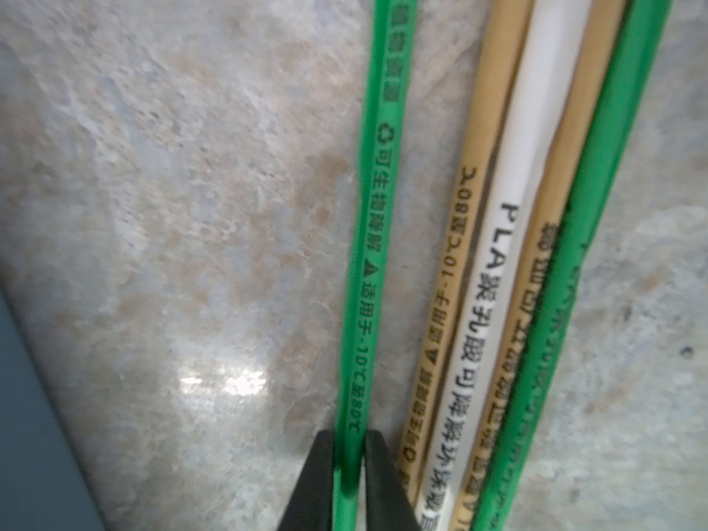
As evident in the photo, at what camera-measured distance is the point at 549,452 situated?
100 millimetres

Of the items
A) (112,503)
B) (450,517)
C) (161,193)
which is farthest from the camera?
(112,503)

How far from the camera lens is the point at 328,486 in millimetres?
73

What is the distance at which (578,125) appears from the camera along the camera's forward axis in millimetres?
69

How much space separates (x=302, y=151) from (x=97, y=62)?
0.050 metres

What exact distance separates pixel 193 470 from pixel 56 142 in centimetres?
9.6

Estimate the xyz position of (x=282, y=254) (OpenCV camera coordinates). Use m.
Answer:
(-0.019, -0.003, 0.087)

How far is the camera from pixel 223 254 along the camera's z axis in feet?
0.285

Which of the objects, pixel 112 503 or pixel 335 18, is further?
pixel 112 503

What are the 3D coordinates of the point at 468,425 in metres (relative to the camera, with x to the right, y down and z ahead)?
(0.033, 0.043, 0.091)

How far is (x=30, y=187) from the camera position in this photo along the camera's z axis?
0.083 m

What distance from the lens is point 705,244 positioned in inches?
3.20

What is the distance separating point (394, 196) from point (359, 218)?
1.0cm

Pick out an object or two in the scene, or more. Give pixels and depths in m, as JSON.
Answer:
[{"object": "thin green straw", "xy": [374, 228], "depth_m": 0.080}]

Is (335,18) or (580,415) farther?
(580,415)

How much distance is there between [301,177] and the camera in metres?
0.081

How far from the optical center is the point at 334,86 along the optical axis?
0.246 ft

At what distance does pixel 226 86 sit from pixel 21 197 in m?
0.060
